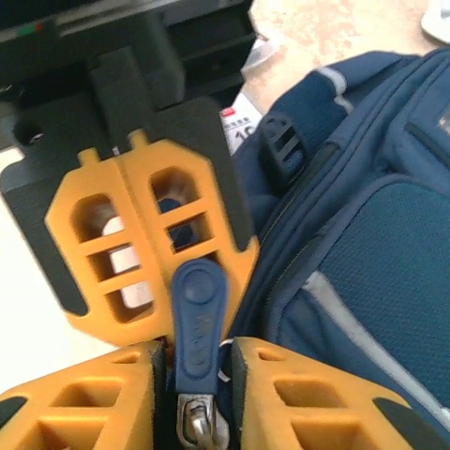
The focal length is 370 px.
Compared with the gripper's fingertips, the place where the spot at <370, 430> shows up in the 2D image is lower.
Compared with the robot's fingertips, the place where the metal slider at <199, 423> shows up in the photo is lower.
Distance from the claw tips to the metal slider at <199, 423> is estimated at 1.6 centimetres.
